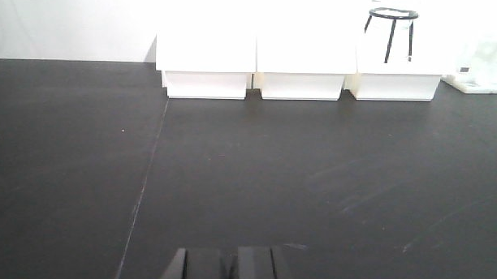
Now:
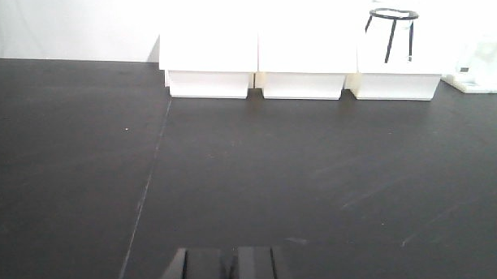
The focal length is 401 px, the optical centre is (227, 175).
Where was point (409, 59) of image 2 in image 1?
[409, 59]
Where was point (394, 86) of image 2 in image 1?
[394, 86]
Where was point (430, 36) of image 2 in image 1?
[430, 36]
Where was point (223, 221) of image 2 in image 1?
[221, 225]
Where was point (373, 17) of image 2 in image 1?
[373, 17]
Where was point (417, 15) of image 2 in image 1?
[416, 15]
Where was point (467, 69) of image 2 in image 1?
[467, 69]
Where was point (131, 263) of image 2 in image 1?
[126, 270]
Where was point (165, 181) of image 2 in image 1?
[161, 184]
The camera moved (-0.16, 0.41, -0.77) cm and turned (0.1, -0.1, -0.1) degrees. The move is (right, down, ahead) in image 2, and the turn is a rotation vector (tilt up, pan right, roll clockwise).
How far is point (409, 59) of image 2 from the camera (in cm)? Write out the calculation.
Match in image 1: (409, 59)
Lens distortion: small
Corrected for the turn = (409, 59) rotated by (-0.1, 0.1, 0.1) degrees = (410, 60)
Parallax in x = 410 - 409 = 1 px, too small to triangulate
Depth by eye ≈ 74.6 cm
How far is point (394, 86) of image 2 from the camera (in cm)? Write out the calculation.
Match in image 1: (394, 86)
Lens distortion: small
Corrected for the turn = (394, 86) rotated by (-0.1, 0.1, 0.1) degrees = (395, 87)
Parallax in x = 395 - 394 = 1 px, too small to triangulate
Depth by eye ≈ 67.2 cm
